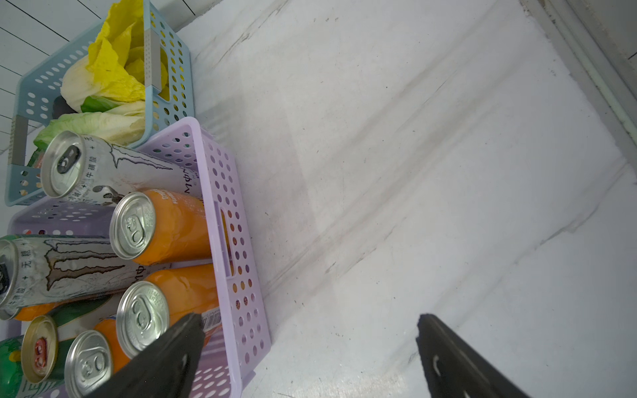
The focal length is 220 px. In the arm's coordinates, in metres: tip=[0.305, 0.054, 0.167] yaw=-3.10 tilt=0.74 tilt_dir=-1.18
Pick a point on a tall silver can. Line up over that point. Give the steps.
Tall silver can: pixel (114, 171)
Spot straight below the gripper: (354, 282)
Offset right in the picture ≈ -0.189 m
Offset up in the picture ≈ 0.091 m
Picture right, in the arm's axes = (cos(yaw), sin(yaw)) = (cos(-3.10), sin(-3.10)) = (-0.999, -0.042)
Picture up, in the arm's axes = (-sin(yaw), cos(yaw)) = (0.042, -0.999)
Move = offset right · picture right + offset up · picture up = -0.189 · (-0.999, -0.042) + 0.091 · (0.042, -0.999) = (0.193, -0.083) m
Target = tip + move = (0.305, 0.054) + (0.193, -0.083) = (0.498, -0.029) m
Distance to move = √(0.193² + (-0.083)²) = 0.210 m
Lined up before moving (within 0.02 m)? 0.210 ≥ 0.02, so no
